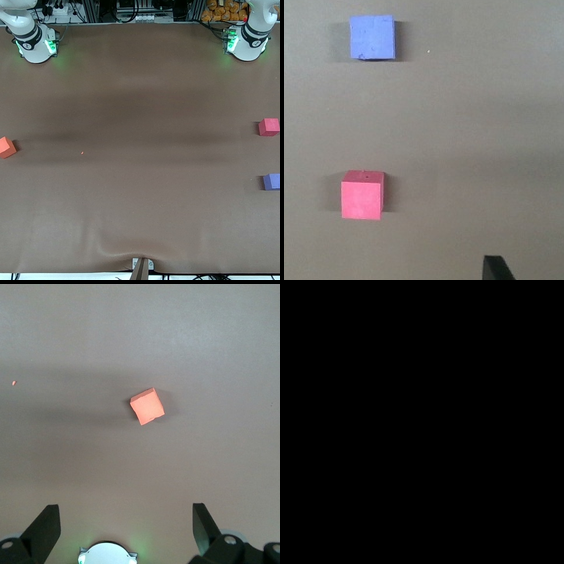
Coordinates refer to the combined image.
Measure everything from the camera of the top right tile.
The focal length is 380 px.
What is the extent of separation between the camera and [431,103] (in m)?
0.609

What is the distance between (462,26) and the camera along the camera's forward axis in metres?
0.588

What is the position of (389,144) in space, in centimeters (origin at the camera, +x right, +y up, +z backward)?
(-5.7, -0.8, -62.0)

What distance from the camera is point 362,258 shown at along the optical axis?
2.160 ft

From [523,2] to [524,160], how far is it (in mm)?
247

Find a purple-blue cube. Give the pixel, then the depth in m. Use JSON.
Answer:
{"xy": [372, 37], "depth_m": 0.530}

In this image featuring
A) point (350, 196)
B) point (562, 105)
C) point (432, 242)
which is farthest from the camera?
point (432, 242)

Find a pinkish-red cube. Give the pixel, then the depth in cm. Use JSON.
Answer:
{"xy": [361, 193], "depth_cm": 57.5}

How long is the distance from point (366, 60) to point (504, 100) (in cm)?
22.7

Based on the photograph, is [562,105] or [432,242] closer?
[562,105]

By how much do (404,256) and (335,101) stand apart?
0.951 ft

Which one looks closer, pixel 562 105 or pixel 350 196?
pixel 350 196

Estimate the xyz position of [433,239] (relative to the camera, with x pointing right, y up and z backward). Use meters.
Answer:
(0.016, -0.169, -0.654)

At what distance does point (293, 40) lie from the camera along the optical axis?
0.583m

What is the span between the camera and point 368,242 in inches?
25.71

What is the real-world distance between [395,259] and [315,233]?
0.145 meters

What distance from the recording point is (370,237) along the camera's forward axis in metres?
0.651

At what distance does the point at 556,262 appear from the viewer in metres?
0.667

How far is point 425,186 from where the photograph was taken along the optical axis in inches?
25.01
